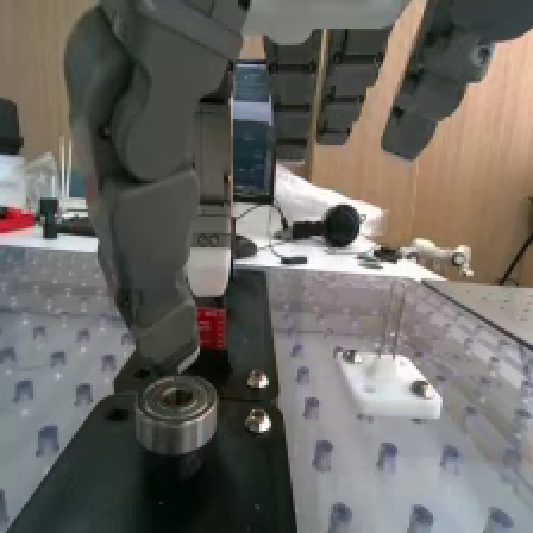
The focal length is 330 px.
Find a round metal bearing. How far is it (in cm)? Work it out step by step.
Pixel: (177, 415)
Opposite edges: (136, 416), (215, 416)
Apparent span = 215 - 136 = 79 px
True span ≈ 2.1 cm
Depth = focal length × true span / apparent span = 330 × 2.1 / 79 = 8.8 cm
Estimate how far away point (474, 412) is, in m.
0.150
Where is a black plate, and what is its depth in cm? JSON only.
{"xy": [227, 477], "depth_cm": 9.5}
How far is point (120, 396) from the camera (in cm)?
12.4
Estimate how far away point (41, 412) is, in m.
0.126
